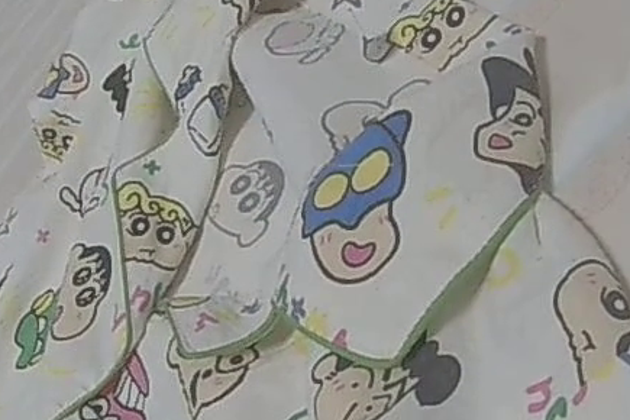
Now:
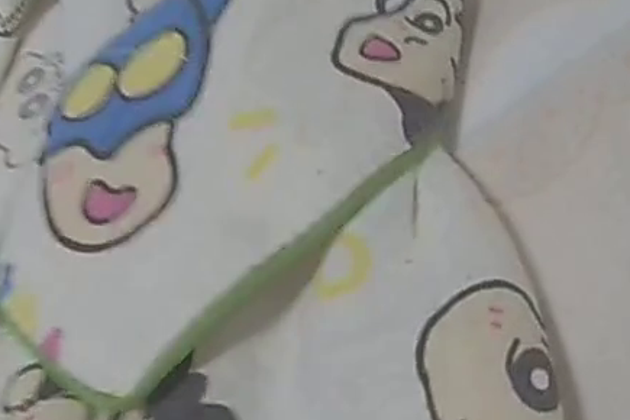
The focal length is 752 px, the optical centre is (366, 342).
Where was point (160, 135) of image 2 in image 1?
[383, 211]
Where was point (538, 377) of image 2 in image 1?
[618, 304]
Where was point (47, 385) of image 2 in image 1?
[341, 363]
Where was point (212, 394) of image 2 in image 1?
[442, 350]
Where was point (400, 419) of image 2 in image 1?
[549, 340]
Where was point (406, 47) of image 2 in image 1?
[513, 137]
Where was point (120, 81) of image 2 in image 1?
[352, 183]
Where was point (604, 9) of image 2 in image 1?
[625, 92]
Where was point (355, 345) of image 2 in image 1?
[519, 307]
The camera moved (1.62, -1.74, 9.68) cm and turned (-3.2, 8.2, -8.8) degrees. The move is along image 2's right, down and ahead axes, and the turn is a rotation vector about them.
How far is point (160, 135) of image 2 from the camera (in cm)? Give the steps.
Match in image 1: (383, 211)
Lens distortion: too large to triangulate
Estimated depth ≈ 12.8 cm
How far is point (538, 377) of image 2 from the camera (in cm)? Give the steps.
Match in image 1: (618, 304)
Lens distortion: too large to triangulate
Estimated depth ≈ 10.0 cm
